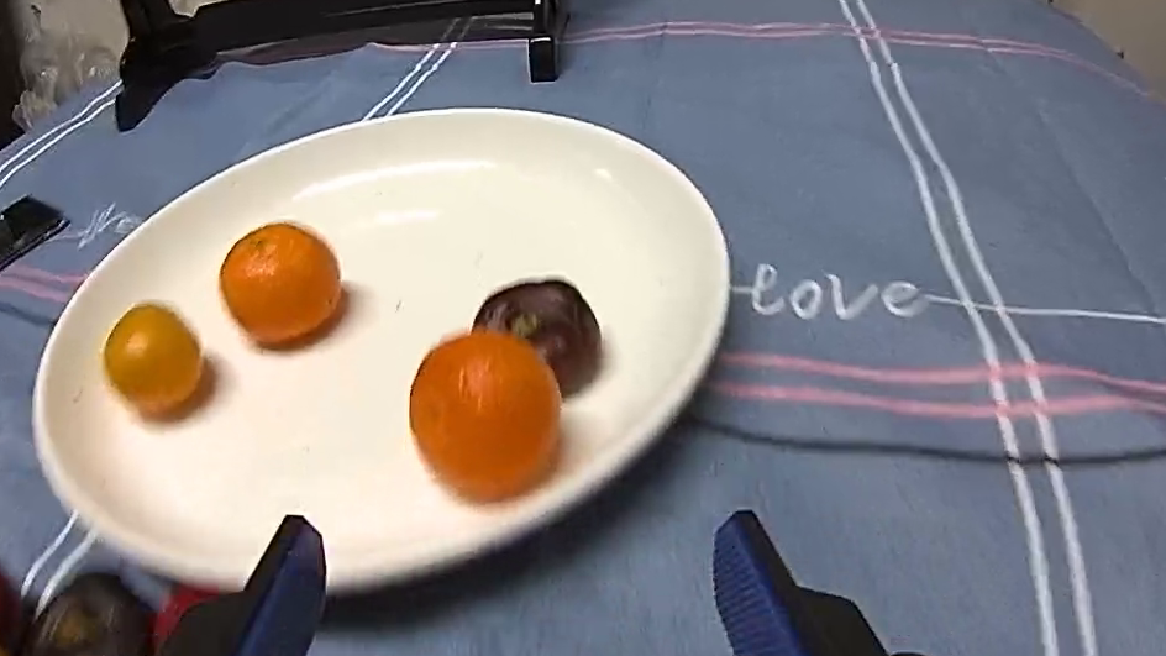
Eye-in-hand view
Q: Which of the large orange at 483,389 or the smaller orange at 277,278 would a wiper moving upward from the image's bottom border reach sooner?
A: the large orange
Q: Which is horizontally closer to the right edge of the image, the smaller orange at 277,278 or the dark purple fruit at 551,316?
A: the dark purple fruit
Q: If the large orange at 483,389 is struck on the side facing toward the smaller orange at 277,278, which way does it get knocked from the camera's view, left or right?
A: right
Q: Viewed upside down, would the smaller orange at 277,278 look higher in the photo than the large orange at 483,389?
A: no
